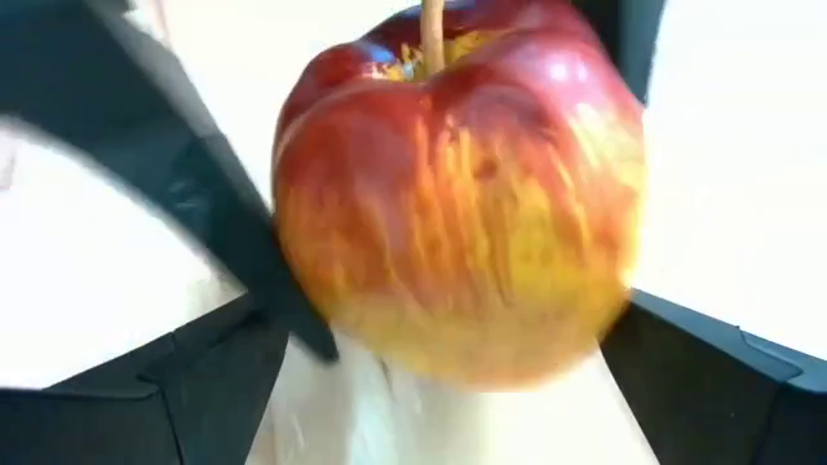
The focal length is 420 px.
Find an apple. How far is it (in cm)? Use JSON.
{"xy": [452, 194], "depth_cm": 6.1}
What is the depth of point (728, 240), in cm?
15.7
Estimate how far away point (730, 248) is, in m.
0.155
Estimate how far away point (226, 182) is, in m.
0.068
